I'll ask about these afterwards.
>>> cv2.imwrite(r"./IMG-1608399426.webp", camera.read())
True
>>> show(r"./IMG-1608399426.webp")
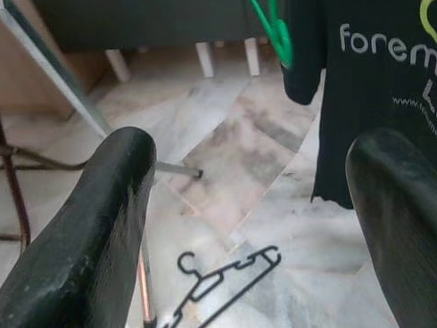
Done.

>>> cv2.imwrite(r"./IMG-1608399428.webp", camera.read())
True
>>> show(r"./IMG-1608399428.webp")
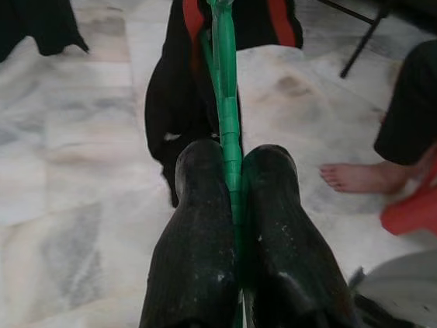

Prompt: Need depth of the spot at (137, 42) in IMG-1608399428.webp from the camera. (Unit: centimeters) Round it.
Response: 109 centimetres

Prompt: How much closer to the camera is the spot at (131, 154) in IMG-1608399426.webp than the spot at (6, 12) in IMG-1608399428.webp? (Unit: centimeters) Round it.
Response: 70 centimetres

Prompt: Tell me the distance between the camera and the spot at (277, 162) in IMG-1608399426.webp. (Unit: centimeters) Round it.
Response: 102 centimetres

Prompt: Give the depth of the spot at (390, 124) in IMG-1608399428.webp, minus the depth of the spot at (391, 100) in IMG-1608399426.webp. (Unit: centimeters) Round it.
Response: 27 centimetres

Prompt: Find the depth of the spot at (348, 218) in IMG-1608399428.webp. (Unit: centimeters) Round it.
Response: 87 centimetres

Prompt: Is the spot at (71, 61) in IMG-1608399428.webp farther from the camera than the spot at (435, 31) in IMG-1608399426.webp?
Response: Yes

